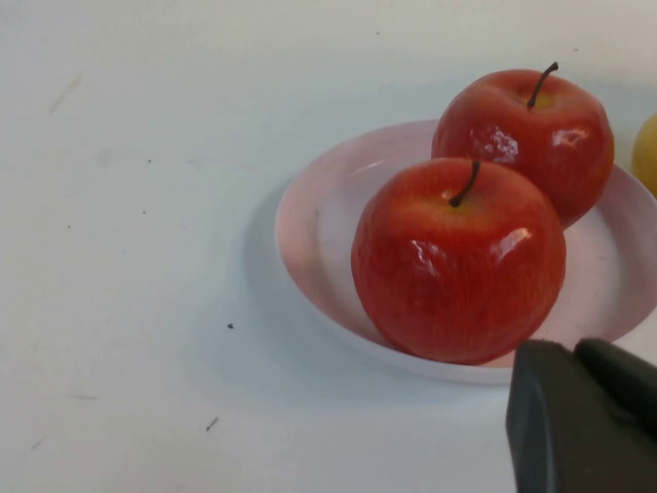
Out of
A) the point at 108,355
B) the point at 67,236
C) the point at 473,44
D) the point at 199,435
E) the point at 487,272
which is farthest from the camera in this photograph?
the point at 473,44

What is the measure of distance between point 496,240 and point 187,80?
32.4 centimetres

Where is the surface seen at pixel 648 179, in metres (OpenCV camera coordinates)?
(0.171, -0.043, 0.332)

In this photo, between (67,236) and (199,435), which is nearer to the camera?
(199,435)

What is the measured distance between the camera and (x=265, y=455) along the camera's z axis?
0.24 m

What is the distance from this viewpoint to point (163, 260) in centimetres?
32.0

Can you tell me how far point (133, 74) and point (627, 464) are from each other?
471mm

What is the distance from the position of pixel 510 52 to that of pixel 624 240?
225 millimetres

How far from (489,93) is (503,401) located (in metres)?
0.13

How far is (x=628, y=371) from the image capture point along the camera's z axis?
96mm

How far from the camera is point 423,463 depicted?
9.16 inches

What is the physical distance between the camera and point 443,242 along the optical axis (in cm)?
21.4

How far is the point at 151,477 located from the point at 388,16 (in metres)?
0.44

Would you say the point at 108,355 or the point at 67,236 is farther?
the point at 67,236

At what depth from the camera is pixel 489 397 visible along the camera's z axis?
9.95 inches

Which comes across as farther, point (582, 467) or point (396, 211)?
point (396, 211)

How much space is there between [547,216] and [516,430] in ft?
0.43

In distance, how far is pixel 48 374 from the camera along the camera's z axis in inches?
10.58

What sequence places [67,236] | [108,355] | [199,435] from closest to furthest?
[199,435] → [108,355] → [67,236]

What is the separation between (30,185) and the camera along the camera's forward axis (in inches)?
14.65

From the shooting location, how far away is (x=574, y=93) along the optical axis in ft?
0.90

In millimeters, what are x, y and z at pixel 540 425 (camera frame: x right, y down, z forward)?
(33, 26, 97)

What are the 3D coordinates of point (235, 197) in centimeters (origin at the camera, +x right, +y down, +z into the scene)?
(-5.1, -3.6, 35.7)
